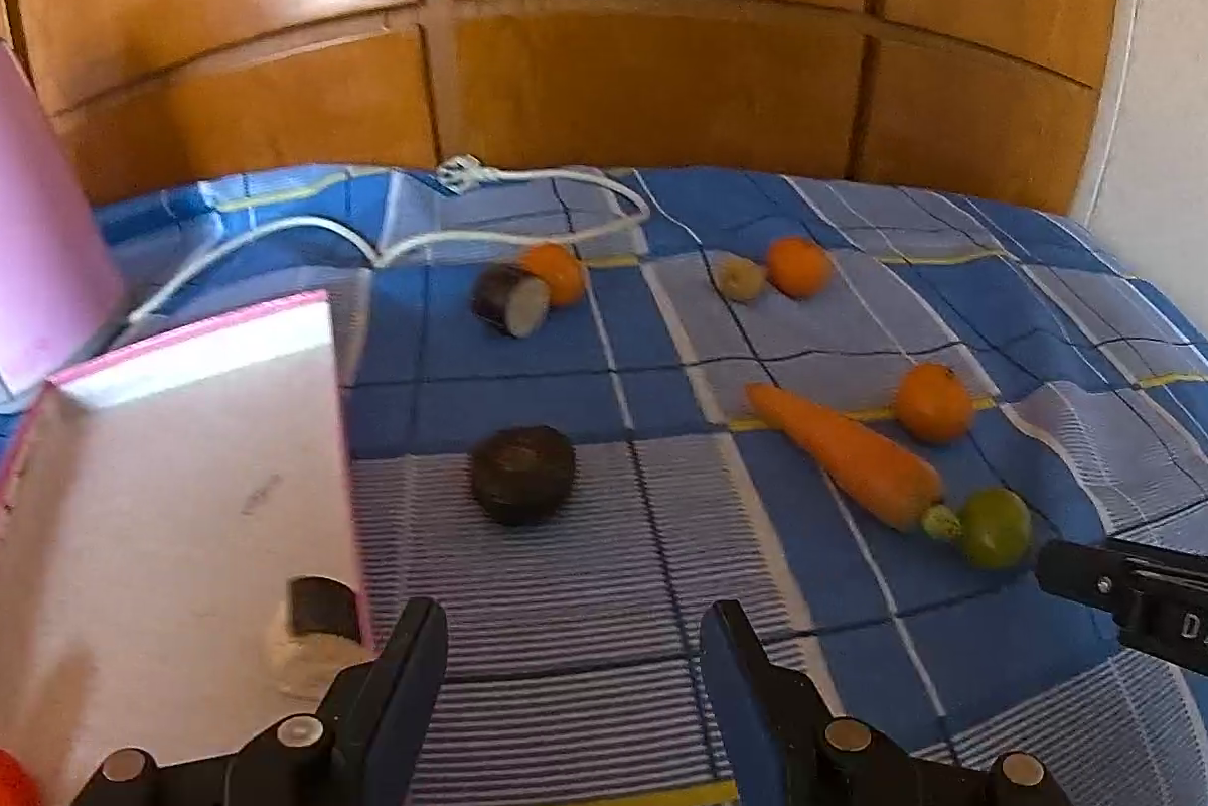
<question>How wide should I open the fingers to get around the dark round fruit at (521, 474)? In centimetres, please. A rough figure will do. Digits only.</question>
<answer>4</answer>
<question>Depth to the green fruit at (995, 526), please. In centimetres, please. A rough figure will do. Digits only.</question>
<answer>19</answer>
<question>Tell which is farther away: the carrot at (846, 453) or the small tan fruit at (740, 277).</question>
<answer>small tan fruit</answer>
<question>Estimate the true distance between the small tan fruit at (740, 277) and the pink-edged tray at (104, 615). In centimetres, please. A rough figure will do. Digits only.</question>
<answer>36</answer>
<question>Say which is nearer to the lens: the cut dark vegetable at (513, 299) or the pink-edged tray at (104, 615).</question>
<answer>pink-edged tray</answer>
